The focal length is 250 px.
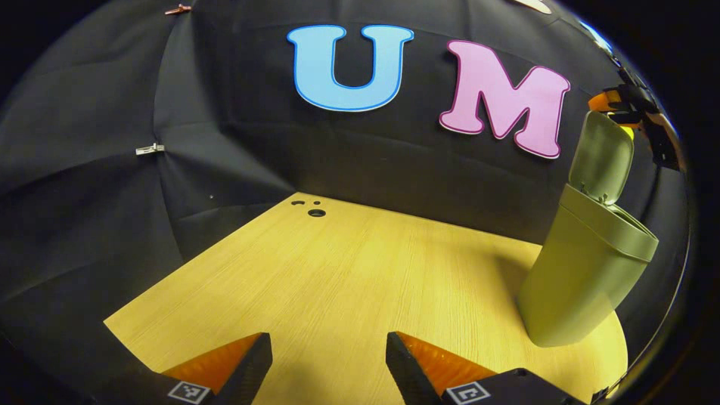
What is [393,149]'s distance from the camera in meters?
0.64

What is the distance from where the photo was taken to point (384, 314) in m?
0.36

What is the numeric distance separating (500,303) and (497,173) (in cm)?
38.5

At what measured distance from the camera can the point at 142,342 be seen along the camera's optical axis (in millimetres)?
182

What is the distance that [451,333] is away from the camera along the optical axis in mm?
328

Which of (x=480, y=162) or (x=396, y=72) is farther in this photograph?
(x=480, y=162)

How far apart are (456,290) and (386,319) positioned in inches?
7.14

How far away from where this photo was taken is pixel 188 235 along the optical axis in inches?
26.79

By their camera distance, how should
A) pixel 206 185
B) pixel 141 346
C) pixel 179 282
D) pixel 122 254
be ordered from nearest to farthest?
pixel 141 346, pixel 179 282, pixel 122 254, pixel 206 185

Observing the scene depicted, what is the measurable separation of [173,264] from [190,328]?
55.2 cm

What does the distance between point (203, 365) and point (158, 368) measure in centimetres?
24.9

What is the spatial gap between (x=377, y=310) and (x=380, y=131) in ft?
1.62

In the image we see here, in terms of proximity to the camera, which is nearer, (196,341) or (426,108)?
(196,341)

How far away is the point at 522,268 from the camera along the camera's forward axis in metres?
0.54

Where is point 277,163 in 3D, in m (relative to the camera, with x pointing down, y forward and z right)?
(-0.147, 0.737, -0.258)

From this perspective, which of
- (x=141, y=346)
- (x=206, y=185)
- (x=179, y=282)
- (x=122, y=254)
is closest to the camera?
(x=141, y=346)

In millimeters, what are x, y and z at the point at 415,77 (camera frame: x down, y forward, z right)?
(-370, 542, 153)

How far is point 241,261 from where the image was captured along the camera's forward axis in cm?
43.9

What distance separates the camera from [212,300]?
31.7cm

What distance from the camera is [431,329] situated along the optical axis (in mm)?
335

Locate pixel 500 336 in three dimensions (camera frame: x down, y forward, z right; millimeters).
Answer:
(254, 315, 263)

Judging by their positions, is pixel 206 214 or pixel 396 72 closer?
pixel 396 72

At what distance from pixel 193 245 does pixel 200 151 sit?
37.8cm
